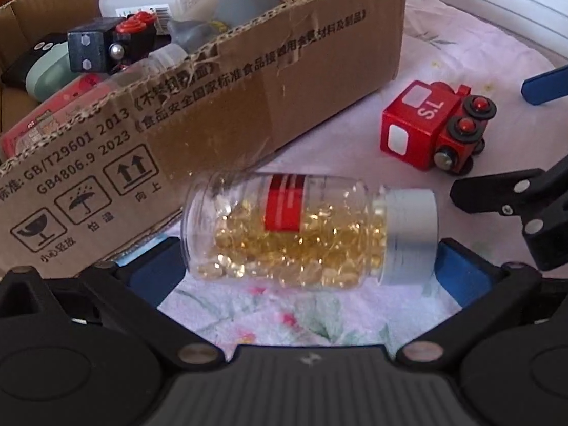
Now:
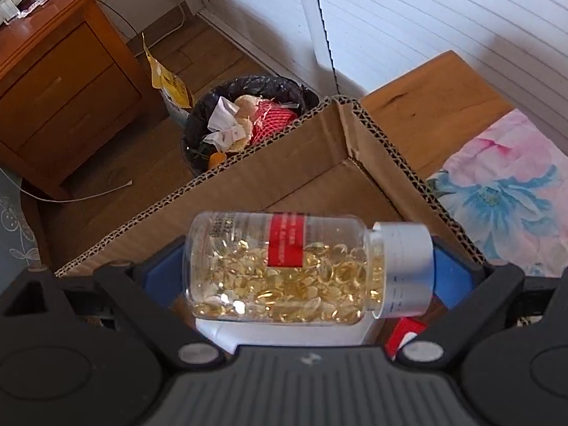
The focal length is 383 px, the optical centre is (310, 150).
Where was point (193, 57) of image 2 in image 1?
hidden
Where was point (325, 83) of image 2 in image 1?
hidden
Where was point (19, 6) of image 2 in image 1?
out of view
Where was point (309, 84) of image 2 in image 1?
hidden
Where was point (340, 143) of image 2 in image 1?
out of view
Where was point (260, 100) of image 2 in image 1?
hidden
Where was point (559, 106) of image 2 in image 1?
out of view
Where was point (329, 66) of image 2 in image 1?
hidden
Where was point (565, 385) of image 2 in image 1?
on the gripper
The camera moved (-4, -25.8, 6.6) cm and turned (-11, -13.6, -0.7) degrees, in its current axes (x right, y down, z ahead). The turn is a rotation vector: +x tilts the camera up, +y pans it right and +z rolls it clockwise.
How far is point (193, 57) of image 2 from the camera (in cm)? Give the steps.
In image 1: hidden, so can't triangulate
Depth ~ 124.7 cm
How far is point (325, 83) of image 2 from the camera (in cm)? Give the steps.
In image 1: hidden, so can't triangulate
Depth ~ 84.9 cm
